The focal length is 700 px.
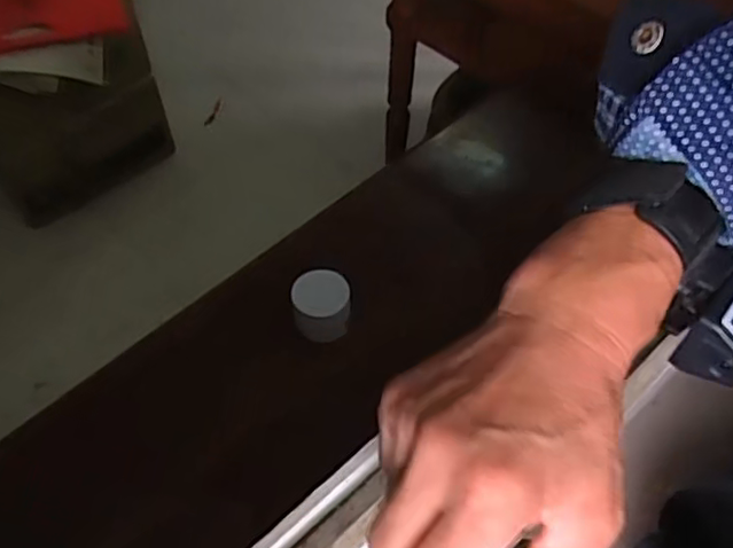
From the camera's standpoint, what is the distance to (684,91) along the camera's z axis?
0.300 meters

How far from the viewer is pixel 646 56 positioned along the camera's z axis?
0.319m

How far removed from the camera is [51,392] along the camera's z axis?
140.7 cm

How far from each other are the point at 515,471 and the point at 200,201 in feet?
5.467

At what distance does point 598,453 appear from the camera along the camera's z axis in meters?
0.263

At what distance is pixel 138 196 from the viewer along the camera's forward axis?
5.678 feet

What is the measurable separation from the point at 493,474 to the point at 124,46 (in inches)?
56.54

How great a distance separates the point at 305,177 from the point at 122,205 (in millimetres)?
508

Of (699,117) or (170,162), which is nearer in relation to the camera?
(699,117)

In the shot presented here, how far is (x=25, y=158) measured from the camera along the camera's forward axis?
1526 millimetres

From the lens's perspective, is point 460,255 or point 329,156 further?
point 329,156

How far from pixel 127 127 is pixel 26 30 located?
30.5 centimetres

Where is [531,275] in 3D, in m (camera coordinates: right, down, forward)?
(0.069, 0.001, 0.300)

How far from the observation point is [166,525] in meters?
0.770

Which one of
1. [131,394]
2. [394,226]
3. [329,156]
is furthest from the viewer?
[329,156]

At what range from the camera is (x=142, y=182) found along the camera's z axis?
1739 millimetres

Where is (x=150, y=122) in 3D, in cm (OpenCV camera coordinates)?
(-52.8, -36.9, 168.2)

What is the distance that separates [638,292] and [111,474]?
2.205 ft

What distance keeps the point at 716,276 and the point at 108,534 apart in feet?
2.318

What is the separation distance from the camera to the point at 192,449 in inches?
30.57

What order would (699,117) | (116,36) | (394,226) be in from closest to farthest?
(699,117)
(394,226)
(116,36)

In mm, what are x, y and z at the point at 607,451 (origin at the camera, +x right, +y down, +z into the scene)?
(90, 67, 266)
